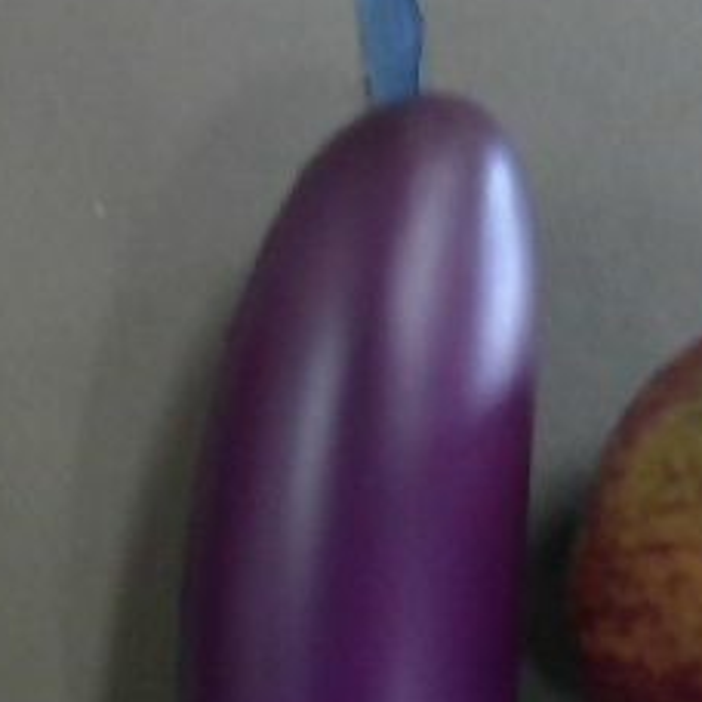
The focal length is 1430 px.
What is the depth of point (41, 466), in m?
0.192
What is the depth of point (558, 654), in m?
0.206
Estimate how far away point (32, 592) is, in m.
0.191
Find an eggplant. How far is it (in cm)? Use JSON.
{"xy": [361, 488], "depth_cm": 16.3}
